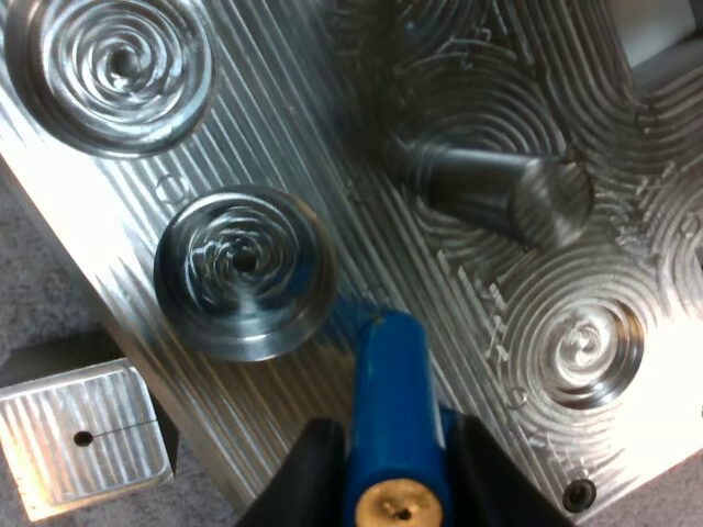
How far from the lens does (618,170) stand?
0.166m

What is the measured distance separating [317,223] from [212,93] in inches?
1.41

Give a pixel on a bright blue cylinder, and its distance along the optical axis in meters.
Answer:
[392,395], 0.113 meters

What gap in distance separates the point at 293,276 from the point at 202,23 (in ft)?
0.188

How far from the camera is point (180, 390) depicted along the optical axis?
6.07 inches

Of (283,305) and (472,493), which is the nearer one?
(472,493)

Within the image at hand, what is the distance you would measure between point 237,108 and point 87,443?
0.100m

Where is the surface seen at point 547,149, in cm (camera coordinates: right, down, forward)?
(4.5, -3.0, 16.0)

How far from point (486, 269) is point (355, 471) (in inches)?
3.20

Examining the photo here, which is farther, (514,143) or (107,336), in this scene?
(107,336)

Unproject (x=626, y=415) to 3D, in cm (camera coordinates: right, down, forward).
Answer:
(7.3, 3.9, 18.4)

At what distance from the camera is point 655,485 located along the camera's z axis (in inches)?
10.47

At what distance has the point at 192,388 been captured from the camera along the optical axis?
154 mm

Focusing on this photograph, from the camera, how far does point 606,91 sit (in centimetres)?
16.0

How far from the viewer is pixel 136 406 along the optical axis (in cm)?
18.1

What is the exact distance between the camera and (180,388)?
154mm

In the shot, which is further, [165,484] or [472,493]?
[165,484]

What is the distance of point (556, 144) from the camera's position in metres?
0.160
